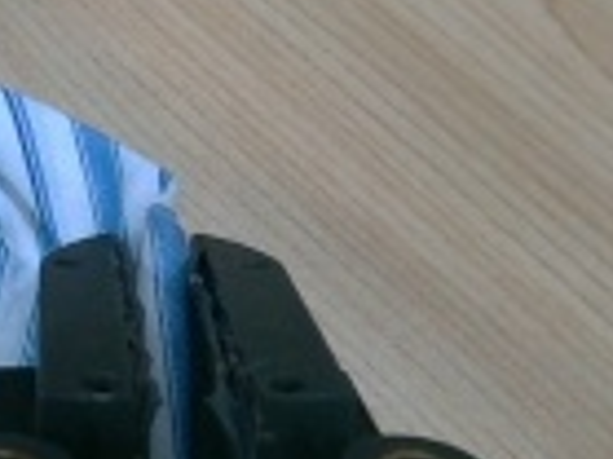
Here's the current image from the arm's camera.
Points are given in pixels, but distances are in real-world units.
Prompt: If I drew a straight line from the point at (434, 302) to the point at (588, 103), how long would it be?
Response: Somewhere around 4.7 centimeters.

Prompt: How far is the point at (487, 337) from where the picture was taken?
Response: It's roughly 15.9 centimeters from the lens.

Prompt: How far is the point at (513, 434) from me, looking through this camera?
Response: I'd estimate 15.3 centimeters.

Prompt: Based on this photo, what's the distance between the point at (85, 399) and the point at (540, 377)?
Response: Straight line: 10.1 centimeters.

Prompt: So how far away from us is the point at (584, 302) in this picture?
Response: It's 16.4 centimeters away.

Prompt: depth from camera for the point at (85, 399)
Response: Maybe 7.0 centimeters.

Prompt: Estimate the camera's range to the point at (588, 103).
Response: It's about 17.9 centimeters away.

